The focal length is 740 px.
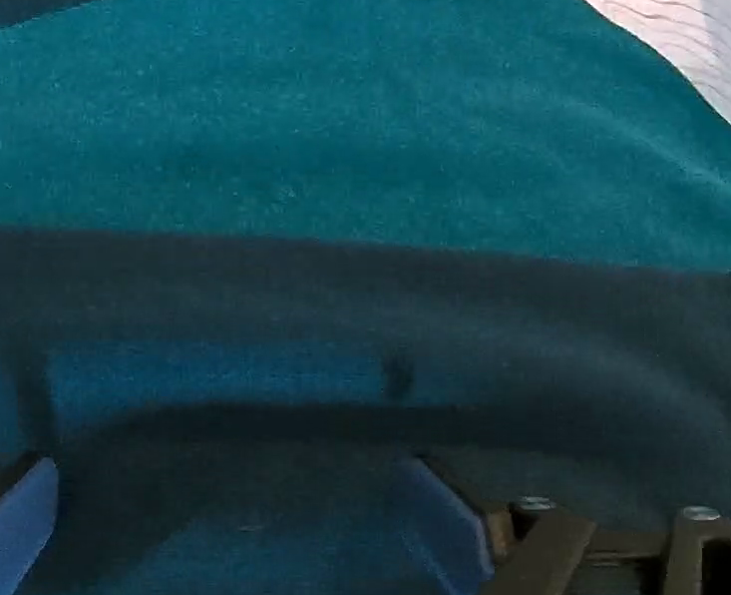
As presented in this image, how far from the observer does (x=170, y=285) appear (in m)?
0.163

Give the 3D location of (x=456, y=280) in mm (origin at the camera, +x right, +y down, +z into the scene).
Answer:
(23, -4, 186)

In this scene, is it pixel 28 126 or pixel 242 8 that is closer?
pixel 28 126

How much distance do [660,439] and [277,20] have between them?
0.537 ft

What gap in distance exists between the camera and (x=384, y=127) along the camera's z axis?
212mm

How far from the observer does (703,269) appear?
0.226 meters

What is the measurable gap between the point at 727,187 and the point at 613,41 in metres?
0.069

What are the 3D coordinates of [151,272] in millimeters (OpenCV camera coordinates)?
(-48, -6, 164)

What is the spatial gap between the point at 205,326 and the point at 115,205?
0.044 meters

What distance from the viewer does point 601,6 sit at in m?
0.279

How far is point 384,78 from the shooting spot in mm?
219

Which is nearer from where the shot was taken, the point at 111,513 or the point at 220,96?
the point at 111,513

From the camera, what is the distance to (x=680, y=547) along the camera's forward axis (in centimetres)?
8.6

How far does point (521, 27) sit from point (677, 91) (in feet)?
0.230

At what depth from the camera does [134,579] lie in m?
0.138

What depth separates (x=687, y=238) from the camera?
23.1 centimetres

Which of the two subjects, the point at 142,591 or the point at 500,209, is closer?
the point at 142,591

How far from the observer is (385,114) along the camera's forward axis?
213mm

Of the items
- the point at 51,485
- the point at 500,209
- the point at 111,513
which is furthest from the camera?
the point at 500,209

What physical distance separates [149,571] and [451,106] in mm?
157

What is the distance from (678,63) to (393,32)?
5.28 inches

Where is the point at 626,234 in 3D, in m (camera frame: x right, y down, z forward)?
(0.082, -0.019, 0.221)

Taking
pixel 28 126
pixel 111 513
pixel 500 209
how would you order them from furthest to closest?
1. pixel 500 209
2. pixel 28 126
3. pixel 111 513
